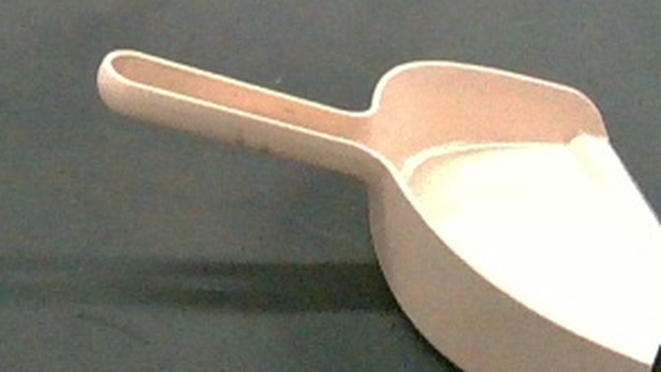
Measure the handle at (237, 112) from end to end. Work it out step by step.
Real span ≈ 11.8 cm
Edges: (100, 74), (368, 150)
Apparent span = √((368 − 100)² + (150 − 74)²) = 279 px
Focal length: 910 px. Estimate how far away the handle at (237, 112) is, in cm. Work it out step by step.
Depth = focal length × real span ÷ apparent span = 910 × 11.8 ÷ 279 = 38.5 cm
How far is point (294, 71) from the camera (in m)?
0.620
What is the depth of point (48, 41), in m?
0.638
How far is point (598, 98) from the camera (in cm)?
61.2
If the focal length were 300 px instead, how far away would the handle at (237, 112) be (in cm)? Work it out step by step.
Depth = focal length × real span ÷ apparent span = 300 × 11.8 ÷ 279 = 12.7 cm
